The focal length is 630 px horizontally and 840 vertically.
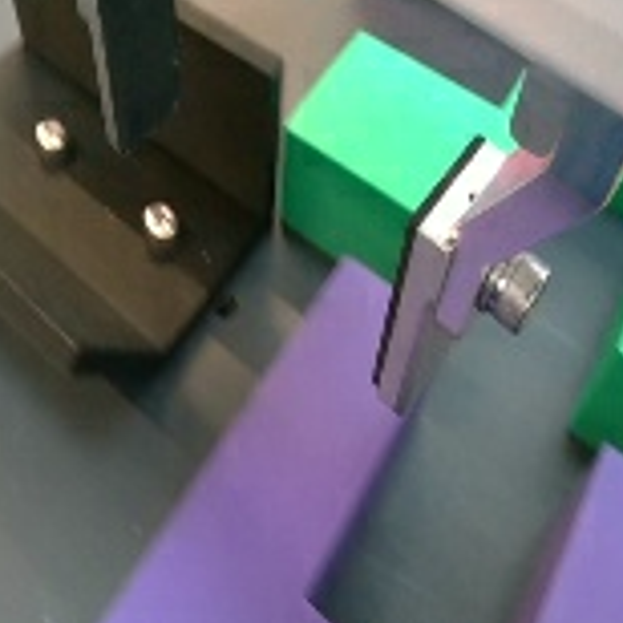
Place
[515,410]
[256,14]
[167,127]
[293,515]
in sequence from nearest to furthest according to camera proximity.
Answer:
[293,515]
[515,410]
[167,127]
[256,14]

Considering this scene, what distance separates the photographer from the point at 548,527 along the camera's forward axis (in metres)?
0.17

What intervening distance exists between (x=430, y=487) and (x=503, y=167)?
83 millimetres

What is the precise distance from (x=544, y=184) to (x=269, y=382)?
7.2 cm

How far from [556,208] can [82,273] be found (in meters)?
0.14

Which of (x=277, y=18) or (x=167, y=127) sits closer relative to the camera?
(x=167, y=127)

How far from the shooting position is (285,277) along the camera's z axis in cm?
20.6

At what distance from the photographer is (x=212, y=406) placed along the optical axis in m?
0.18

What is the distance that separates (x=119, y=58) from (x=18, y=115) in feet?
0.27

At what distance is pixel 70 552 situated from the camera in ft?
0.51

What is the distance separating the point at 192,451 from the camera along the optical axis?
174mm

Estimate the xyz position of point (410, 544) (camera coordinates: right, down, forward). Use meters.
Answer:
(0.026, 0.046, 0.168)

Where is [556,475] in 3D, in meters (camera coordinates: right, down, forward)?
(0.067, 0.034, 0.182)

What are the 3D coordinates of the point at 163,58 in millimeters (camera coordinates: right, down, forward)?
(-40, -51, 170)

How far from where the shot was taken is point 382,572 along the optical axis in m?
0.16

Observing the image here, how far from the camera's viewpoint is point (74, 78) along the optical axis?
0.749 ft

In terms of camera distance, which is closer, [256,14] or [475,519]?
[475,519]

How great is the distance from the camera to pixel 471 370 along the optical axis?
0.642ft

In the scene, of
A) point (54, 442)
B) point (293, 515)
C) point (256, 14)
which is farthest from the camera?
point (256, 14)

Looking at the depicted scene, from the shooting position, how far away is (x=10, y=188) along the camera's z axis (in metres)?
0.20

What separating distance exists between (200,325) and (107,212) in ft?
0.14

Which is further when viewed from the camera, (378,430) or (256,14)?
(256,14)
